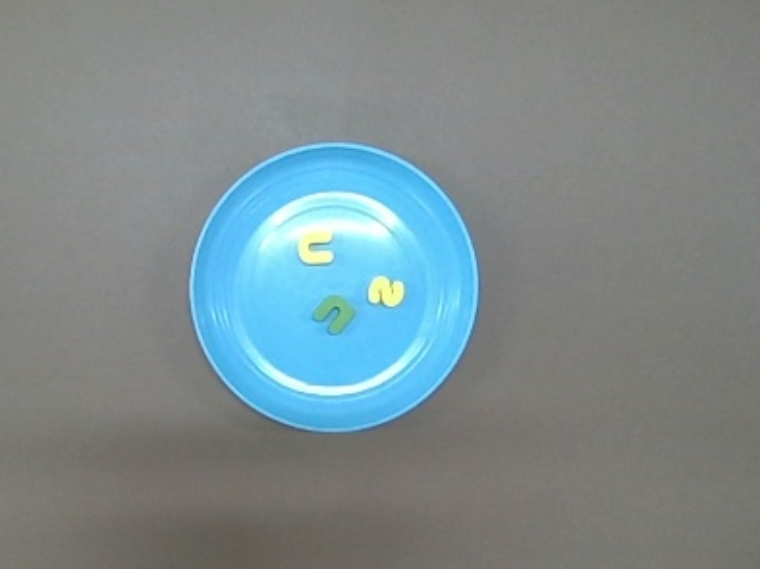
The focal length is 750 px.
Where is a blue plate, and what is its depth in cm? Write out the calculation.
Position in the image: (332, 280)
Edges: (231, 390), (436, 185)
Size in pixels = sqrt((436 - 231)**2 + (390 - 185)**2) = 290 px
Actual size ~ 19.7 cm
Depth = focal length * actual size / size in pixels = 750 * 19.7 / 290 = 50.9 cm
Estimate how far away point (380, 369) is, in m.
0.54
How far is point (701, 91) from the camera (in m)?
0.52
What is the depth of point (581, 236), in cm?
53.3
